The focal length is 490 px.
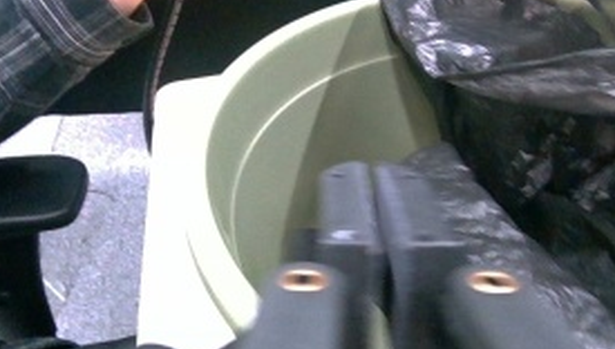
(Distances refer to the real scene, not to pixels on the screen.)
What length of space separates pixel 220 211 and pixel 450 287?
0.106 m

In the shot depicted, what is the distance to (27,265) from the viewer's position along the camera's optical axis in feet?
1.670

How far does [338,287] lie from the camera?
0.068 m

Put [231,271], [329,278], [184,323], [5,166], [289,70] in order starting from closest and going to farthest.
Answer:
[329,278] → [231,271] → [289,70] → [184,323] → [5,166]

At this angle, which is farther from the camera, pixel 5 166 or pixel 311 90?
pixel 5 166

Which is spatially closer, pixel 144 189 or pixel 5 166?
pixel 5 166

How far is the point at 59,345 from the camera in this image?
1.622 feet

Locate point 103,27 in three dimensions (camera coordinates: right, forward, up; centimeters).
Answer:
(-14.4, 34.6, 10.4)

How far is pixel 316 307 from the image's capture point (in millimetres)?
63

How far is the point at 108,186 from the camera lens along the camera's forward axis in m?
1.464

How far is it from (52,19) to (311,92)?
0.217 metres

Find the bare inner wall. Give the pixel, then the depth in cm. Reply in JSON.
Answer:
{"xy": [316, 121], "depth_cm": 23.7}

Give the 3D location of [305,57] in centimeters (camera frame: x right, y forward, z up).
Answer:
(-0.1, 22.4, 5.4)

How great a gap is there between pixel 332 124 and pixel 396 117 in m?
0.037

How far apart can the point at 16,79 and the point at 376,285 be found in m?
0.365

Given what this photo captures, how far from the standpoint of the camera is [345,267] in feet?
0.250

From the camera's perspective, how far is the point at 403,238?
0.076 meters

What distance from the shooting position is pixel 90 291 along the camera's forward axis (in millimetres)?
1204
